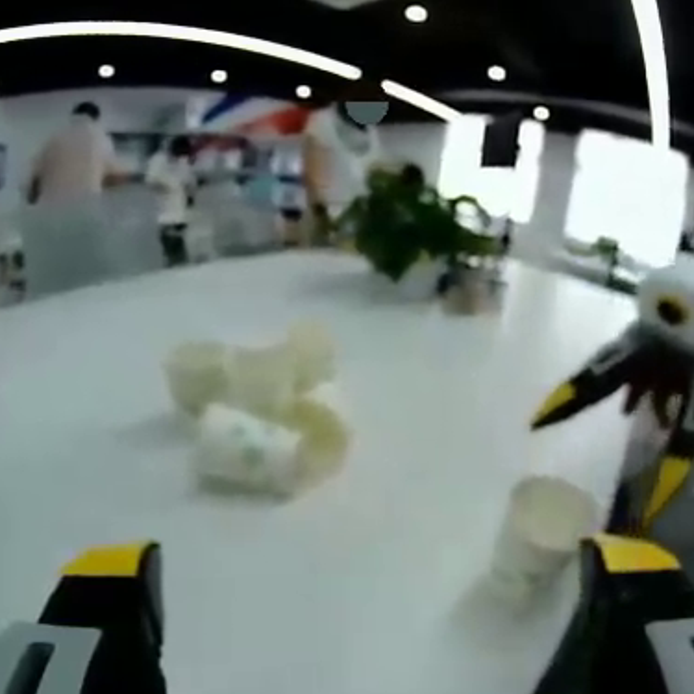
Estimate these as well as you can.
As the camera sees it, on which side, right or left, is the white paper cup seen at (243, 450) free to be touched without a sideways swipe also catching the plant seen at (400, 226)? left
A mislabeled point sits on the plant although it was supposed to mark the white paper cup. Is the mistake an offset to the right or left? right
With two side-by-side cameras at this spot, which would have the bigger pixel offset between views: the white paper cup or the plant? the white paper cup
